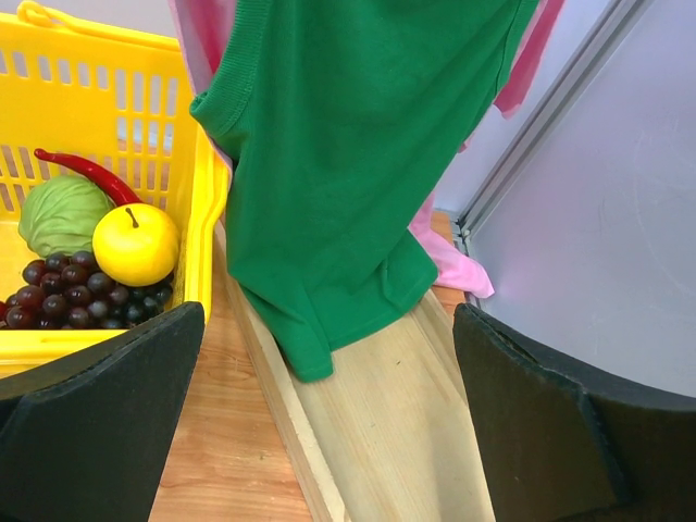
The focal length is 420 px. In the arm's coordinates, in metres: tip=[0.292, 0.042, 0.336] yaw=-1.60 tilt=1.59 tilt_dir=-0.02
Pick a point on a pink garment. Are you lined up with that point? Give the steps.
Pink garment: at (203, 22)
Where the gripper would land if it went straight down: (236, 507)
Gap right in the image ~ -0.087 m
Gap up in the image ~ 0.204 m
Image right, in the arm's axes = (cos(yaw), sin(yaw)) = (cos(-1.60), sin(-1.60)) = (-0.029, -1.000)
Image up, in the arm's axes = (-sin(yaw), cos(yaw)) = (1.000, -0.029)
Move = gap right * image right + gap up * image up = -0.087 * (-0.029, -1.000) + 0.204 * (1.000, -0.029) = (0.207, 0.081) m
Target = tip + move = (0.292, 0.042) + (0.207, 0.081) = (0.499, 0.123) m
Length of the move = sqrt(0.207**2 + 0.081**2) = 0.222 m
Lined up (within 0.02 m)? 0.222 >= 0.02, so no
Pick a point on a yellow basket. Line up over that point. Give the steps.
Yellow basket: at (95, 91)
Where the gripper would land if it went straight down: (236, 507)
Gap right in the image ~ -0.204 m
Gap up in the image ~ 0.300 m
Image right, in the arm's axes = (cos(yaw), sin(yaw)) = (cos(-1.60), sin(-1.60)) = (-0.029, -1.000)
Image up, in the arm's axes = (-sin(yaw), cos(yaw)) = (1.000, -0.029)
Move = gap right * image right + gap up * image up = -0.204 * (-0.029, -1.000) + 0.300 * (1.000, -0.029) = (0.306, 0.195) m
Target = tip + move = (0.292, 0.042) + (0.306, 0.195) = (0.598, 0.237) m
Length of the move = sqrt(0.306**2 + 0.195**2) = 0.363 m
Lined up before the move (within 0.02 m)? 0.363 >= 0.02, so no
